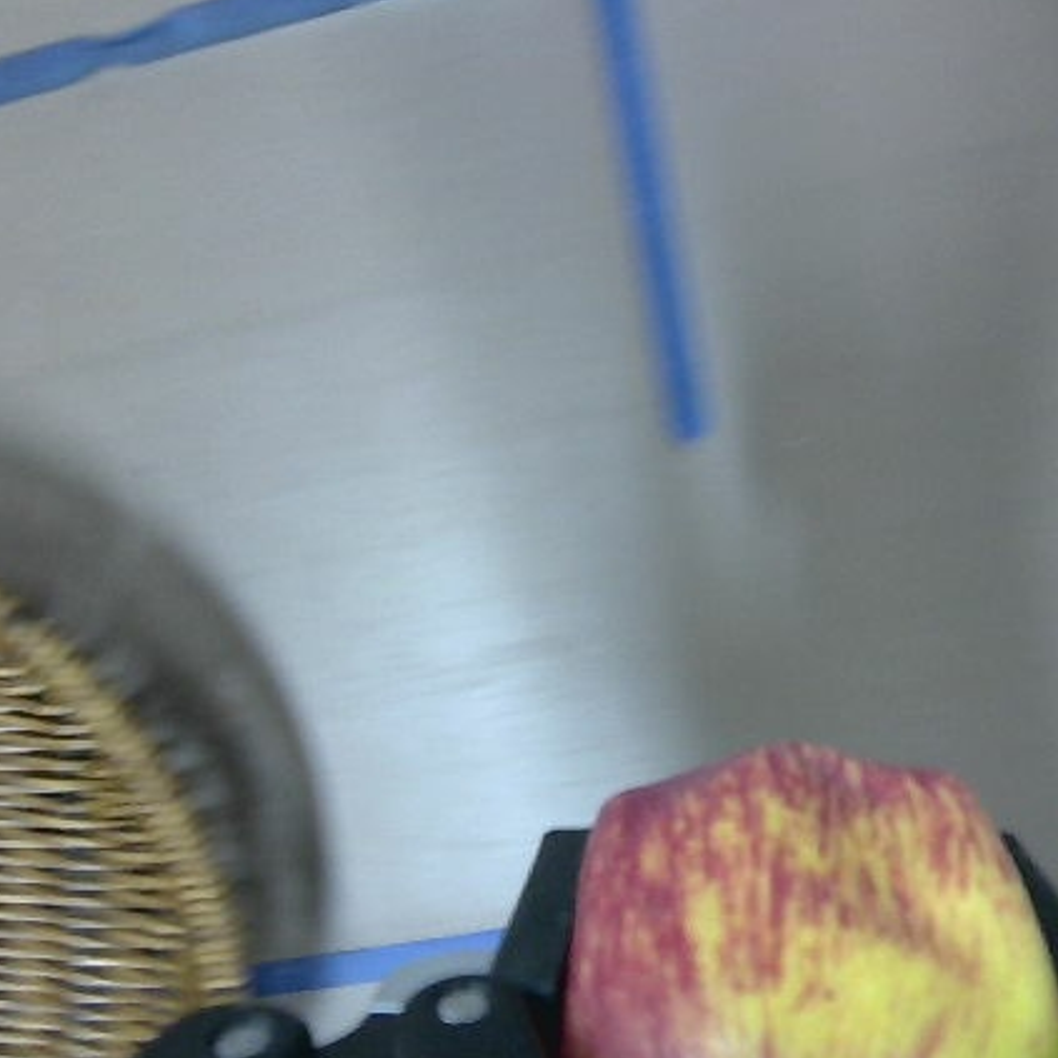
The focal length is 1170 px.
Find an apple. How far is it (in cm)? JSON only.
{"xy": [806, 941], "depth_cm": 11.3}
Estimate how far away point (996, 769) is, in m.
0.296
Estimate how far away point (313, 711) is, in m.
0.307
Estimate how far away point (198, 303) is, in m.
0.288
